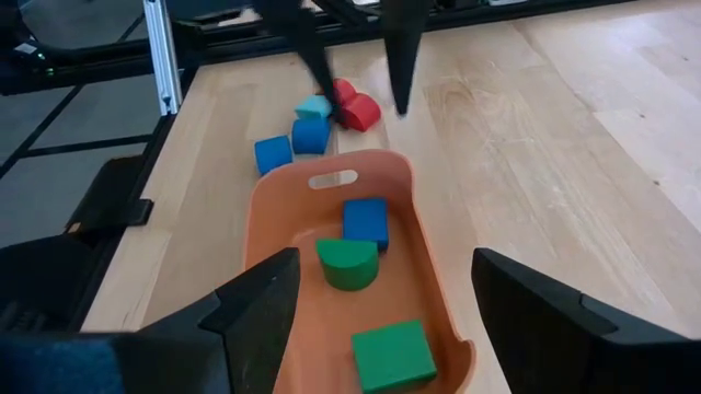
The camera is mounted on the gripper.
Is the red block at (362, 109) less than 500mm from the gripper's fingertips? Answer: Yes.
Is the light blue block at (314, 108) less than 130mm from the gripper's fingertips? Answer: No.
Is the green half-round block at (346, 256) less than 200mm from the gripper's fingertips? Answer: Yes.
